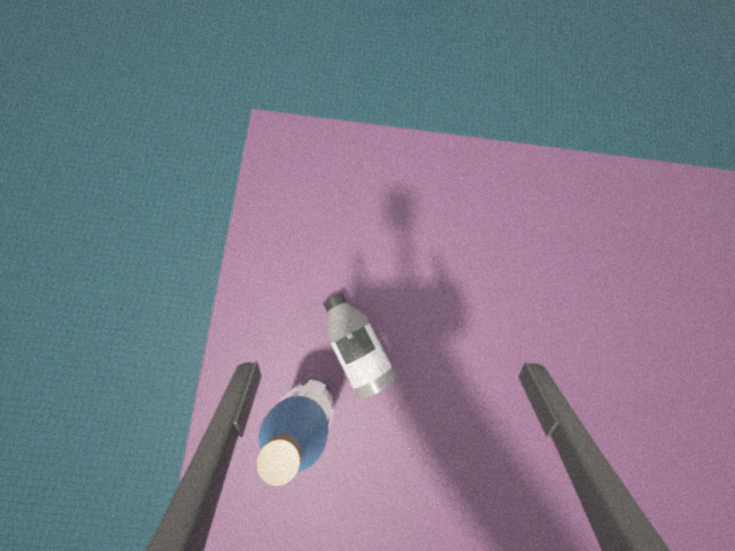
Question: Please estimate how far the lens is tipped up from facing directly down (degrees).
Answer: around 11 degrees

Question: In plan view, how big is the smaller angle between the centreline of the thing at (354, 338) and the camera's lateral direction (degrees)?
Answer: around 62 degrees

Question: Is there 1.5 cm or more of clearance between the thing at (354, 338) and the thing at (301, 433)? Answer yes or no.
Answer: yes

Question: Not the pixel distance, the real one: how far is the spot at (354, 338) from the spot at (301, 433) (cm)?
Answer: around 14.1 cm

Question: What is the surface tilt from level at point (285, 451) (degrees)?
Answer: around 0 degrees

